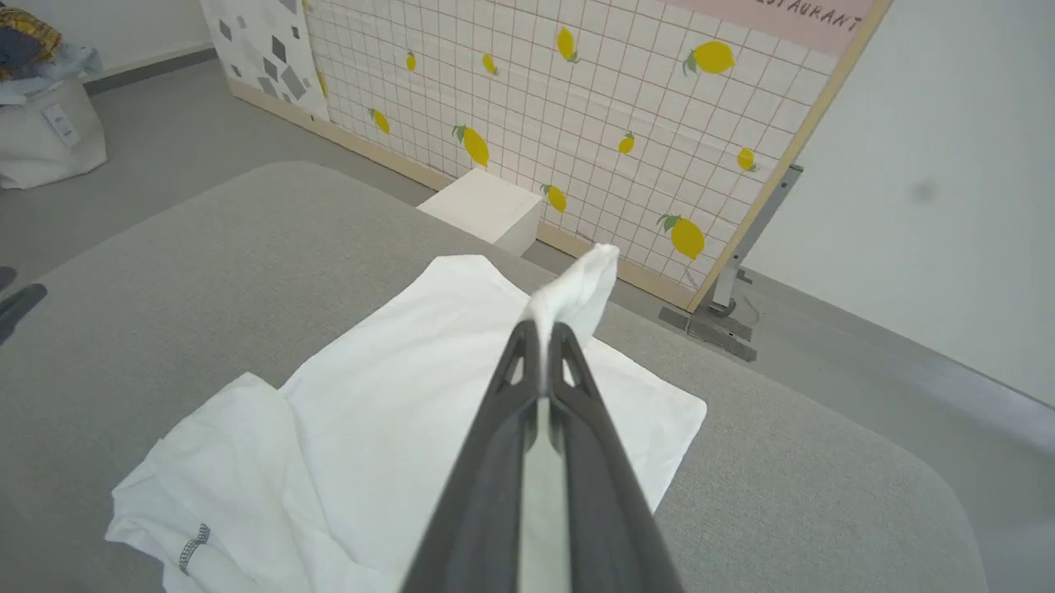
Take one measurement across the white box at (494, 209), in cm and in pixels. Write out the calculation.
Physical span ≈ 26.0 cm
Edge pixels: (446, 187), (537, 229)
Span in the image = √((537 - 446)² + (229 - 187)²) = 100 px
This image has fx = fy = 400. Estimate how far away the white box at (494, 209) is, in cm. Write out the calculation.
Distance = focal length × physical span / span in the image = 400 × 26.0 / 100 = 104.0 cm
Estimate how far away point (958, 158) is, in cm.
72.5
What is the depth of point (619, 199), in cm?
95.5
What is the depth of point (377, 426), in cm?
36.6
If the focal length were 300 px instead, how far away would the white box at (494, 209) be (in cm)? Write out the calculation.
Distance = focal length × physical span / span in the image = 300 × 26.0 / 100 = 78.0 cm
